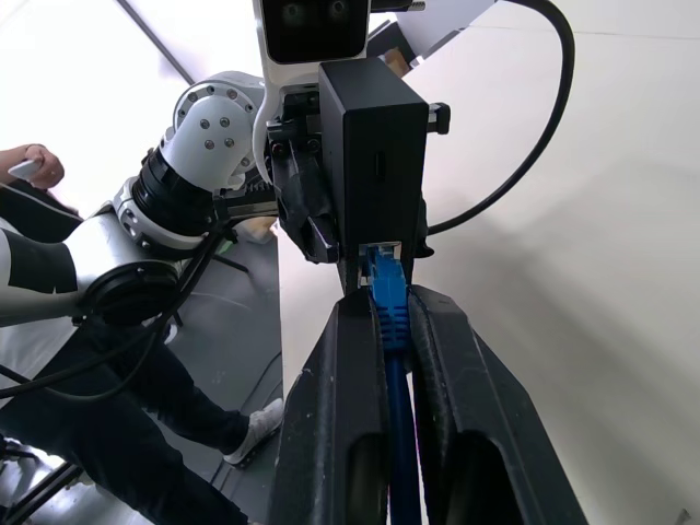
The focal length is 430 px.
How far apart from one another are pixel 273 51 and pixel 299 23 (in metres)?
0.013

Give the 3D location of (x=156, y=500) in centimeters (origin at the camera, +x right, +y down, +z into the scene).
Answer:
(-37.4, 47.4, 84.4)

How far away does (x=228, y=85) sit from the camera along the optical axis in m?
0.240

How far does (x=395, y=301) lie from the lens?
0.293ft

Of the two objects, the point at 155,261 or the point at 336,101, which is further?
the point at 155,261

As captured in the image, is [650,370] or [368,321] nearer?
[368,321]

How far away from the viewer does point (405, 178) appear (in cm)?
10.4

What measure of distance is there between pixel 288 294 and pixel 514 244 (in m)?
0.183

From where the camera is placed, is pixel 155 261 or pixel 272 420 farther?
pixel 272 420

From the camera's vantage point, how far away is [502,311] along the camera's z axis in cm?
24.9

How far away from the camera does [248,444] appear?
41.00 inches

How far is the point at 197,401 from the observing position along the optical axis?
98.3 cm

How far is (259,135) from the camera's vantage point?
0.188 metres

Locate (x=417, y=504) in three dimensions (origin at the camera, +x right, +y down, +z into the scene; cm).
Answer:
(1.1, 3.9, 6.9)

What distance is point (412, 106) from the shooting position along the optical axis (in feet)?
0.314

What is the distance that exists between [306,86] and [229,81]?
91 millimetres

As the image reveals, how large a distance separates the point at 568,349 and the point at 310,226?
155mm
